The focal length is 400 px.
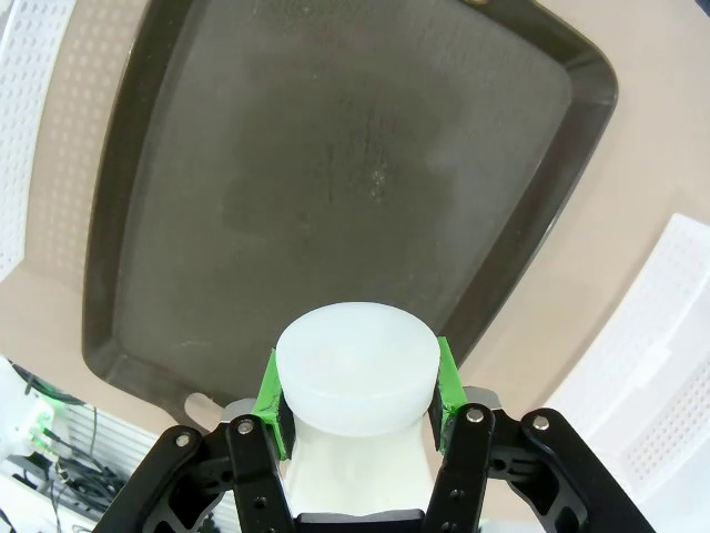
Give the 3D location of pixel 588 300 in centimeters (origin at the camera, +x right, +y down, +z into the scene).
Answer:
(19.6, 2.0, 30.1)

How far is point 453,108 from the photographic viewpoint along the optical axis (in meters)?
0.232

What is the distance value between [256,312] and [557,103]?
0.262 m

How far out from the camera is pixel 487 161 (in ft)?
0.811

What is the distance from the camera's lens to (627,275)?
0.291m

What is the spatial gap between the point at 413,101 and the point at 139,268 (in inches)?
9.09

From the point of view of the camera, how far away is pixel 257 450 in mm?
92

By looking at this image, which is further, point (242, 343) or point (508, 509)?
point (508, 509)

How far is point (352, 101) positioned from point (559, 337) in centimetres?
25.5

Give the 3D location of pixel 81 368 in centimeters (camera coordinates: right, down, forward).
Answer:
(-27.6, 9.2, 33.0)

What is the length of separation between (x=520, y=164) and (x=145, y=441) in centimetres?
67.8

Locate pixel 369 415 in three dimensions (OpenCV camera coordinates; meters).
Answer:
(0.004, 0.039, 0.108)

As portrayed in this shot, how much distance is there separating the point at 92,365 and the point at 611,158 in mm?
451

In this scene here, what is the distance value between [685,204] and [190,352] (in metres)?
0.445

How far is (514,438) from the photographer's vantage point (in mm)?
96

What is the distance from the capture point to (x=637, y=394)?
14.08 inches

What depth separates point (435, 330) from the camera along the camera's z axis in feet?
1.001

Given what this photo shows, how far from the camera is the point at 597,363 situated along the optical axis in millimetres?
331

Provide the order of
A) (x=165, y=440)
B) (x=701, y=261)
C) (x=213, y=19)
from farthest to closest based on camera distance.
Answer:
(x=701, y=261) → (x=213, y=19) → (x=165, y=440)

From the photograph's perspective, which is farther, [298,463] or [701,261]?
[701,261]

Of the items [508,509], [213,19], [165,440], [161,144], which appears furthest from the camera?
[508,509]

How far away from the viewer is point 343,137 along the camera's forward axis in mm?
240

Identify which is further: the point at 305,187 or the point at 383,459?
the point at 305,187
